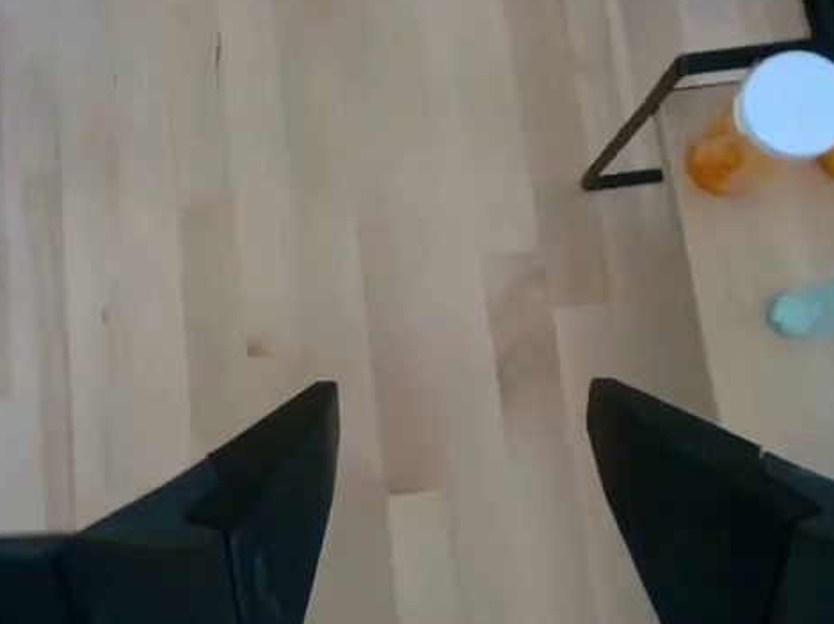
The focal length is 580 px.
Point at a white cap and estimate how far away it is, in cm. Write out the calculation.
Position in the image: (795, 105)
Endpoints: (766, 152), (828, 59)
Size in the image = √((828 − 766)² + (152 − 59)²) = 112 px
Real size ≈ 4.7 cm
Distance from the camera = focal length × real size / size in the image = 580 × 4.7 / 112 = 24.3 cm
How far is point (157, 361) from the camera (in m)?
0.450
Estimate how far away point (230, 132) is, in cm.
46.9
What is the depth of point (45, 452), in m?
0.446
